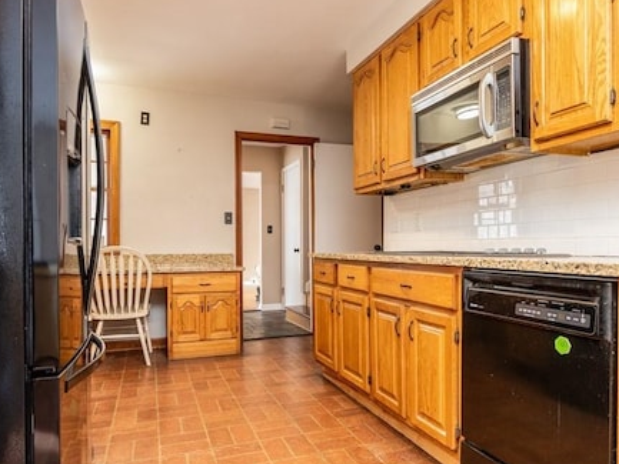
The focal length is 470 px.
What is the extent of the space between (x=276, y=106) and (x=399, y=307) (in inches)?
126

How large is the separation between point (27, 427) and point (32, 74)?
0.87m

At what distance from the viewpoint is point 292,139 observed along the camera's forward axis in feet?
15.9

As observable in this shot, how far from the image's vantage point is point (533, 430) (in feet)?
4.72

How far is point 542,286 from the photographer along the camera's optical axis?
142 cm

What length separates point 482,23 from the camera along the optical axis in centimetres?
214

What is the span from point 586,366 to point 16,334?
1.49 m

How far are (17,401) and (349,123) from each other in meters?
4.46

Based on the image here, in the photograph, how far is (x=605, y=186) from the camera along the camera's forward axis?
73.9 inches

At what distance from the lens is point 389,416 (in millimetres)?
2386

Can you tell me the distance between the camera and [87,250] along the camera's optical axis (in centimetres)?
163

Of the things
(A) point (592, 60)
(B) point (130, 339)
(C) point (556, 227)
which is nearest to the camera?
(A) point (592, 60)

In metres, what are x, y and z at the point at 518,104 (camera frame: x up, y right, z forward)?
(0.52, 0.86, 1.91)

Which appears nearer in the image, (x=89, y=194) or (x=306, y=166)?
(x=89, y=194)

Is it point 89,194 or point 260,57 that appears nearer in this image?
point 89,194

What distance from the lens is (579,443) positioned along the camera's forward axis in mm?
1283

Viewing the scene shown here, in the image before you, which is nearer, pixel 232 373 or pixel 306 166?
pixel 232 373

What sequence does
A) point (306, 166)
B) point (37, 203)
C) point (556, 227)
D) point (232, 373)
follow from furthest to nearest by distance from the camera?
point (306, 166)
point (232, 373)
point (556, 227)
point (37, 203)

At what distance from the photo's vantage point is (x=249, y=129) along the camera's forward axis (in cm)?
476

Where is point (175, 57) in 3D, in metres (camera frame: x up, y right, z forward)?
(1.38, -1.06, 3.75)

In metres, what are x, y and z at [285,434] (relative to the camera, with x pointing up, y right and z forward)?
(-1.02, -0.12, 2.33)

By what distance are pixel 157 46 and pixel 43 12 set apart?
8.30 ft

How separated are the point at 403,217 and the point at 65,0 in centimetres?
249
